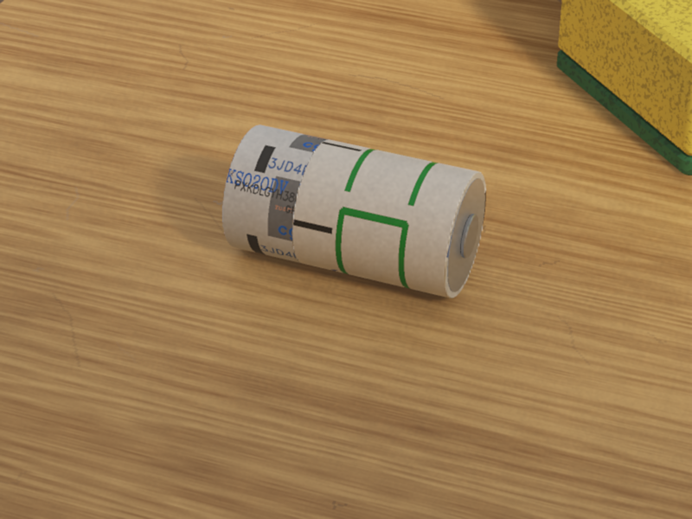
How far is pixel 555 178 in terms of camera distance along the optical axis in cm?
53.5

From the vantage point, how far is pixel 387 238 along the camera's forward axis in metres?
0.47

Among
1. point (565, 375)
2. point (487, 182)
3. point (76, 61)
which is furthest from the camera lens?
point (76, 61)

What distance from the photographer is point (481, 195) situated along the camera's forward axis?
48.7 centimetres

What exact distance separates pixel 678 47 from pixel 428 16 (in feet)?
0.37

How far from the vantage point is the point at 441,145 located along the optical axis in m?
0.55

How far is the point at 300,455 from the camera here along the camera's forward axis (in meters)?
0.44

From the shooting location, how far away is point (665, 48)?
0.53 m

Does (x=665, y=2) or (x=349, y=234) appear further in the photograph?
(x=665, y=2)

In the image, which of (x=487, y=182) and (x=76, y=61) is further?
(x=76, y=61)

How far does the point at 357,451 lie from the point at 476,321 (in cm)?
5.9

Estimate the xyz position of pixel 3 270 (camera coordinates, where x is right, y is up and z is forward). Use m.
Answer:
(-0.090, -0.003, 0.496)

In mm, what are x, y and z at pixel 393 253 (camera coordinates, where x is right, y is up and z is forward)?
(12, 1, 473)

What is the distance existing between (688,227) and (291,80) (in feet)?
0.44

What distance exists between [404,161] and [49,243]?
0.10m

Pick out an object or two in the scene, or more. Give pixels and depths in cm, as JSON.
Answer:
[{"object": "battery", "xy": [355, 209], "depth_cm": 47.4}]

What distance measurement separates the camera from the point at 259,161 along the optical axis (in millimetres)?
483

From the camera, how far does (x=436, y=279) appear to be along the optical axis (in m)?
0.47
